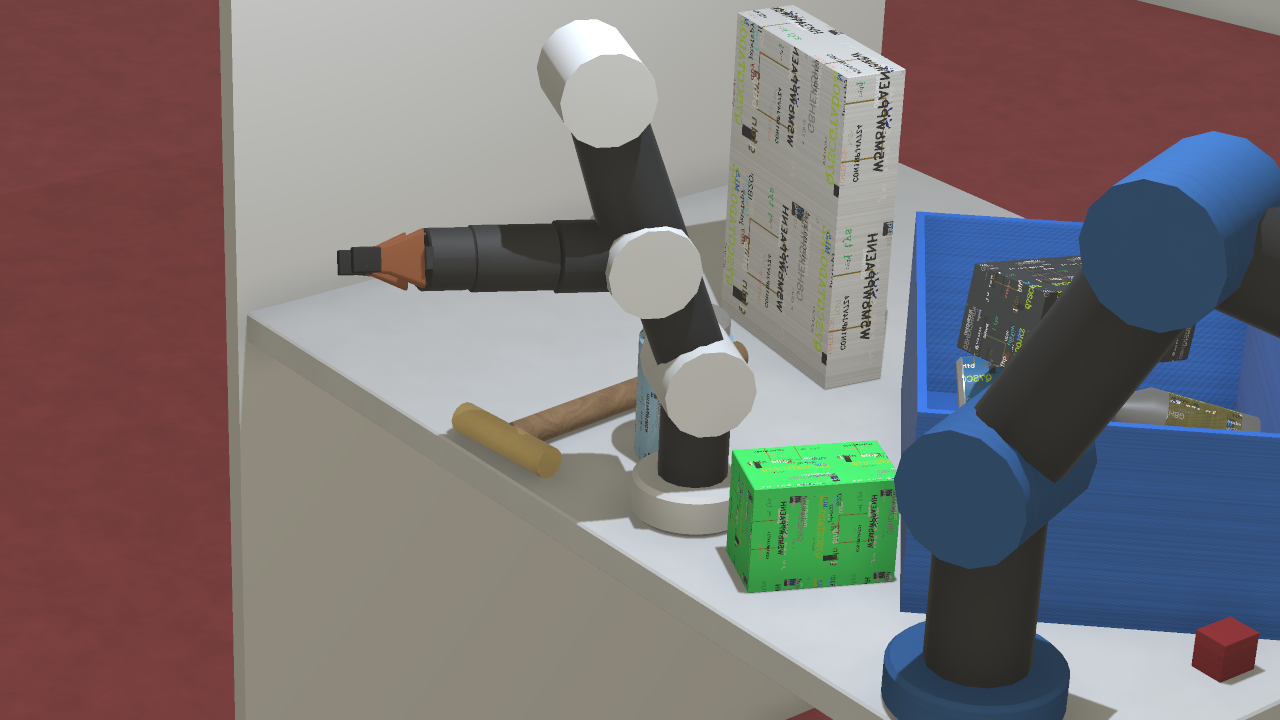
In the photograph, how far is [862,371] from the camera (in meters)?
2.607

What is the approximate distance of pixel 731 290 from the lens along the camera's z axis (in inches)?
107.00

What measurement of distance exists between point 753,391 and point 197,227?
2.522m

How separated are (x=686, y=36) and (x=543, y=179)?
0.210 m

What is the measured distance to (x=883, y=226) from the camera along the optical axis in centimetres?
255.3

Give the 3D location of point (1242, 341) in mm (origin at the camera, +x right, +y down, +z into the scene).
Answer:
(524, -16, 2550)

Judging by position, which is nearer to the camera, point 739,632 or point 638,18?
point 739,632

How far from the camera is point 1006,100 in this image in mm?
5378

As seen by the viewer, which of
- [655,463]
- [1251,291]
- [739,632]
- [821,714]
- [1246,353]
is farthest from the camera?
[821,714]

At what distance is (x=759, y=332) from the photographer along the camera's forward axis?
8.804 feet

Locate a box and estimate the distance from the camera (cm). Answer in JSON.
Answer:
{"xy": [811, 193], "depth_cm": 255.7}

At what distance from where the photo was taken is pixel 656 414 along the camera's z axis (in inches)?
95.02

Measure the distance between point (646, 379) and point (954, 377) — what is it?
0.324 meters

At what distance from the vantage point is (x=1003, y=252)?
8.312 ft

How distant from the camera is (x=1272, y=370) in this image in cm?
238.5

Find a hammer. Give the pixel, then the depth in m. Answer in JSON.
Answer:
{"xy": [546, 424], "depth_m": 2.465}

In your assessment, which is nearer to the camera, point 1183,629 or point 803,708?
point 1183,629

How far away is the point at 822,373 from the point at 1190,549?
1.593ft

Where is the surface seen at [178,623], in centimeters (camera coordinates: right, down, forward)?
(-55.9, 31.9, 355.3)
